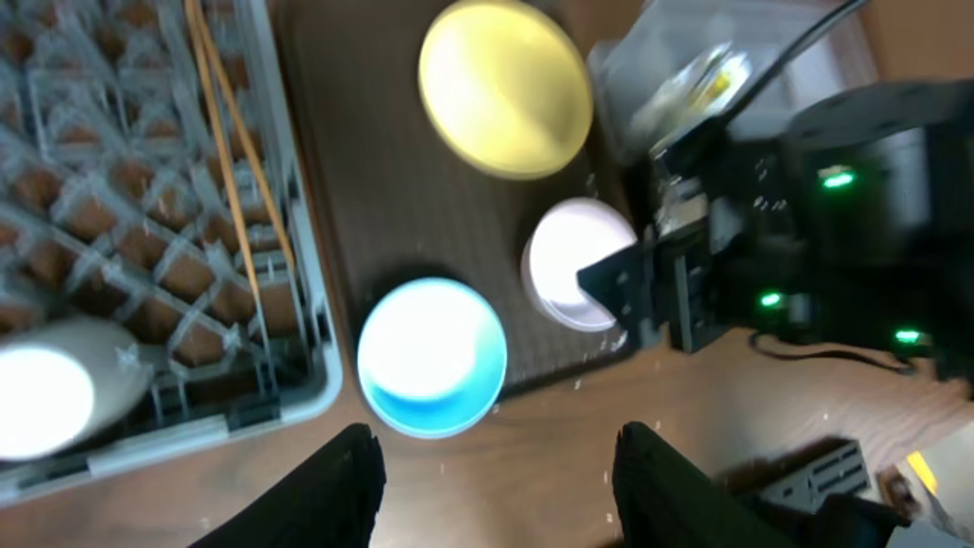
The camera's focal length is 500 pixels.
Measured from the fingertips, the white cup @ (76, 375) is 0.273 metres away.
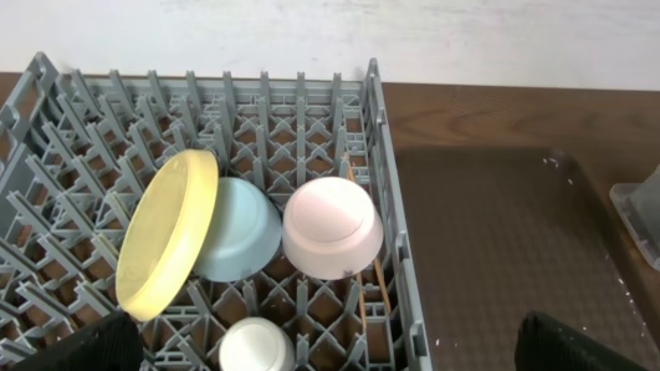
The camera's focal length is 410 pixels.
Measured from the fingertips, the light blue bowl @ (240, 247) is 0.330 metres away.
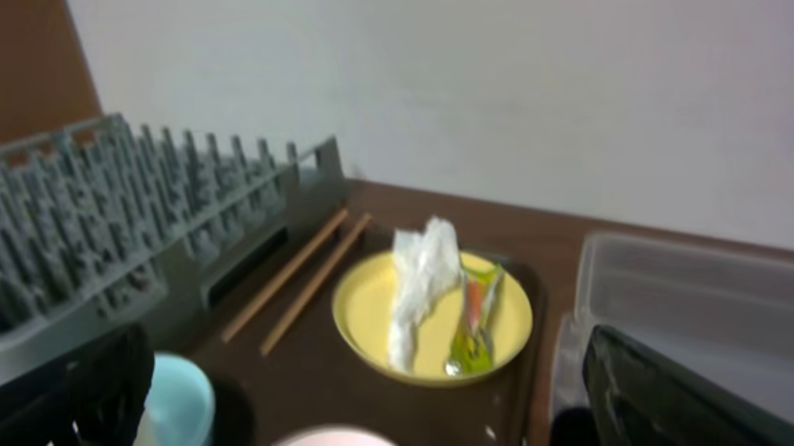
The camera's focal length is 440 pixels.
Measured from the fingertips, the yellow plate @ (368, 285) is 0.377 metres away.
